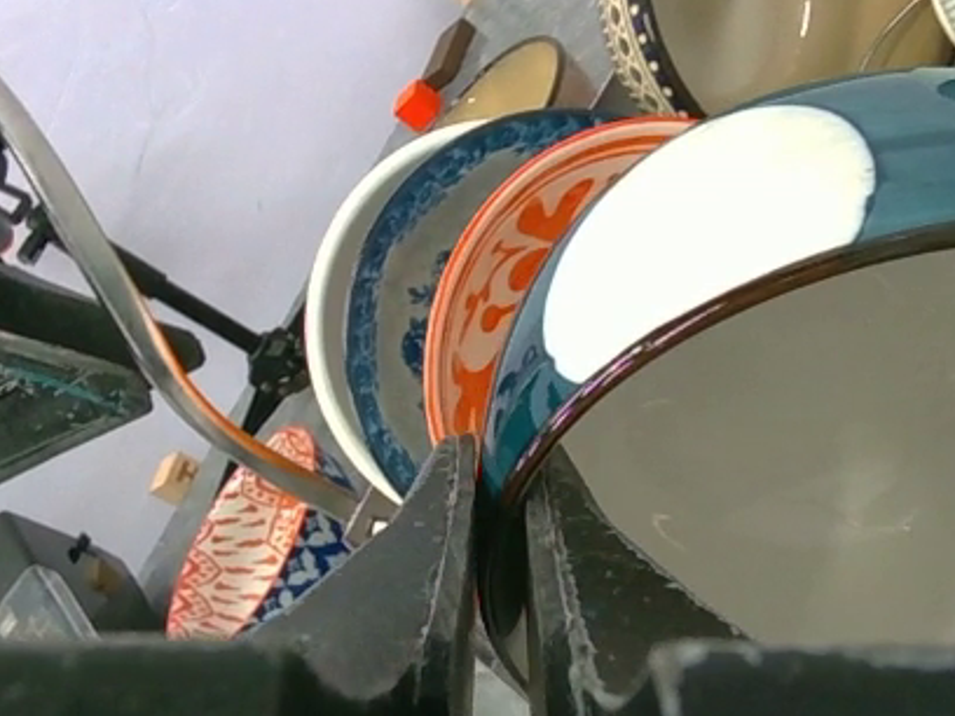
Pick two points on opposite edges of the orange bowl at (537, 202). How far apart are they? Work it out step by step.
Physical size ≈ 7.5 cm
Edges: (424, 403), (615, 122)
Apparent size = √((615 − 424)² + (403 − 122)²) = 340 px
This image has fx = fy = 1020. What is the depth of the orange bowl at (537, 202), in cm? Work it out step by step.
Distance from the camera = focal length × physical size / apparent size = 1020 × 7.5 / 340 = 22.5 cm
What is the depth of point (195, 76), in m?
0.817
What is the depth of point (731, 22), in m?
0.307
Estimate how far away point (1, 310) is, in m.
0.346
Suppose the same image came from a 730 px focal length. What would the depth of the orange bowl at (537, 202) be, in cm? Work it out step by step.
Distance from the camera = focal length × physical size / apparent size = 730 × 7.5 / 340 = 16.1 cm
